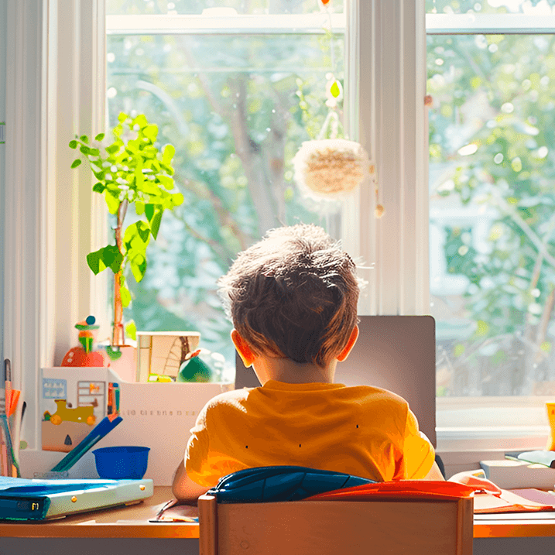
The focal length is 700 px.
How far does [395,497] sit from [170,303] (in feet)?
3.64

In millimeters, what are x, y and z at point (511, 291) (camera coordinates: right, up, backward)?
(630, -37, -1856)

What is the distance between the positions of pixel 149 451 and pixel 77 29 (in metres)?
1.10

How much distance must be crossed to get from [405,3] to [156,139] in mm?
745

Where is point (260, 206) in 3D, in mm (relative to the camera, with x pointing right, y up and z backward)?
(-45, 191, -1871)

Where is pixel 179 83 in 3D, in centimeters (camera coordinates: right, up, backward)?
(-26, 52, -188)

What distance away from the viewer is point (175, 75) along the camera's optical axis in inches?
73.9

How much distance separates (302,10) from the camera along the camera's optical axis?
1857mm

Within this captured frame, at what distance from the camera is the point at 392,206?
1.80 meters

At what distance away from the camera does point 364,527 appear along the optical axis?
33.7 inches

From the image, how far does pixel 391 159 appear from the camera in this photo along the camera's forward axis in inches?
70.9

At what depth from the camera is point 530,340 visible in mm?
1854

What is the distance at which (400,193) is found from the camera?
180cm

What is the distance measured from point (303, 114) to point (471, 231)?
0.55 meters

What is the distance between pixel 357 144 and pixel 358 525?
109 centimetres

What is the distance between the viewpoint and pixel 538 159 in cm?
186

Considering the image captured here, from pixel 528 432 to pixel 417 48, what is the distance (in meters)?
1.04

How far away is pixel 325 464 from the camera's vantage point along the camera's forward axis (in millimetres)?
1040
